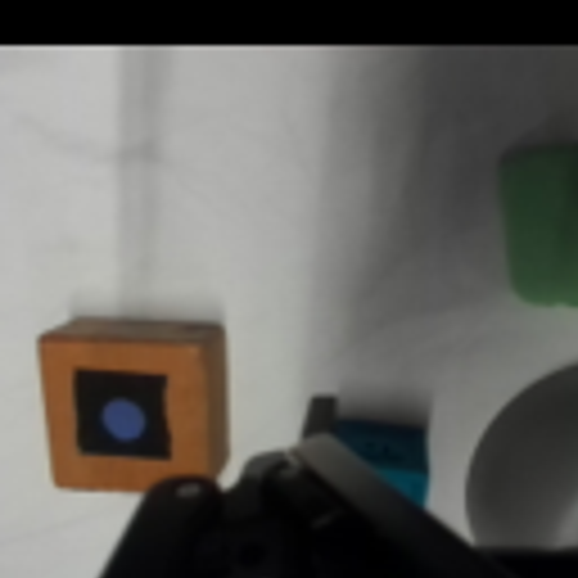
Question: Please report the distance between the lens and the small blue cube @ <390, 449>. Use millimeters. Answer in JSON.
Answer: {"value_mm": 285}

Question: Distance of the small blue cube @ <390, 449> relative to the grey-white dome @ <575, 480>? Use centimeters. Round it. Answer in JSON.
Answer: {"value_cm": 10}

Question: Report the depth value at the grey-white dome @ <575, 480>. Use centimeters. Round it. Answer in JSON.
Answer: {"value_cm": 26}

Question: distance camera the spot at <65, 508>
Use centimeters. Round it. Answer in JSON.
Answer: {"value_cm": 36}

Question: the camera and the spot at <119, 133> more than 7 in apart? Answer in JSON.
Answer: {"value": true}

